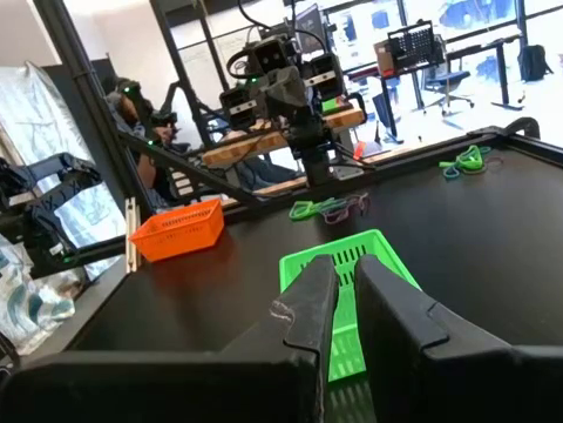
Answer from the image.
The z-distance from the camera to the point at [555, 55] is 331.6 cm.
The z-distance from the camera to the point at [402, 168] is 73.3 cm.
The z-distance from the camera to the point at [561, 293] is 31.6 cm.
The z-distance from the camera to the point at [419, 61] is 320.8 cm.
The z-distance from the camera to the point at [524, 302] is 32.1 cm.
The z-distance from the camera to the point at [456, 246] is 42.8 cm.
